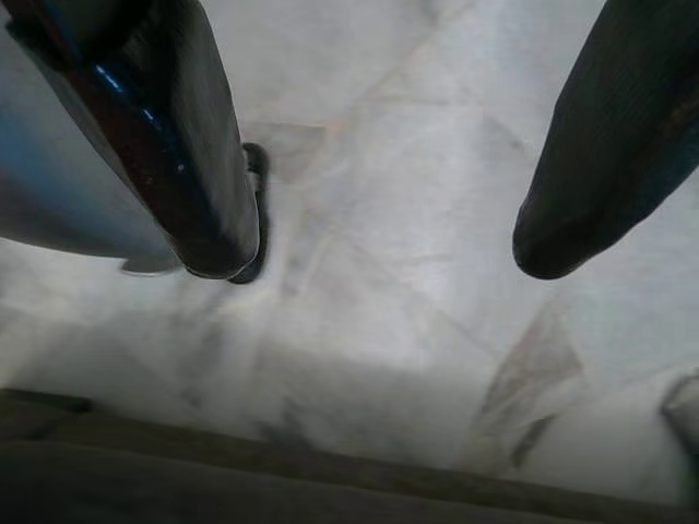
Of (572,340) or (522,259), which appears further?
(572,340)

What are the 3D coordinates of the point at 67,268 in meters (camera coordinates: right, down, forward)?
(-0.395, 0.004, 0.598)

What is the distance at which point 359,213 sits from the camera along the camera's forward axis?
0.62 meters

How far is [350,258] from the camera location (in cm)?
62.1

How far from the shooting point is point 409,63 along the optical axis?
0.62 metres

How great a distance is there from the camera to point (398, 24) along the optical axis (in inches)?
24.42

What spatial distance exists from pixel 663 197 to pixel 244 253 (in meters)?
0.08

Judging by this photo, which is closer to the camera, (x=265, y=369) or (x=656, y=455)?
(x=265, y=369)

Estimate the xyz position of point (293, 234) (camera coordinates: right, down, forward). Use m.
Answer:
(-0.080, -0.044, 0.611)

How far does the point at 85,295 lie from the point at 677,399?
91.8 centimetres

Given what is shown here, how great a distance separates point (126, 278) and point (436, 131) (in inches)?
19.31

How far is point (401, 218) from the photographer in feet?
2.06

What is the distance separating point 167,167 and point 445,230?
600 millimetres

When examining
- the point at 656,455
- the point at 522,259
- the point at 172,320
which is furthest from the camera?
the point at 656,455

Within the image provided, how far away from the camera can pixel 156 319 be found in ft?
1.99

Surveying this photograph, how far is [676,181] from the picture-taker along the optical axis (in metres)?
0.07

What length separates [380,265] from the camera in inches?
24.65

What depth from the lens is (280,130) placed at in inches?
23.81

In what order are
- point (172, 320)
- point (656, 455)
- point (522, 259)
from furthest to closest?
point (656, 455), point (172, 320), point (522, 259)

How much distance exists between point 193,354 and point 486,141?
20.71 inches

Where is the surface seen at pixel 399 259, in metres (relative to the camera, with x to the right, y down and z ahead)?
(0.072, -0.009, 0.629)

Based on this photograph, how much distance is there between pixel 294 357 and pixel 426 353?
0.19m

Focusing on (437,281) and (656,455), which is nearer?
(437,281)
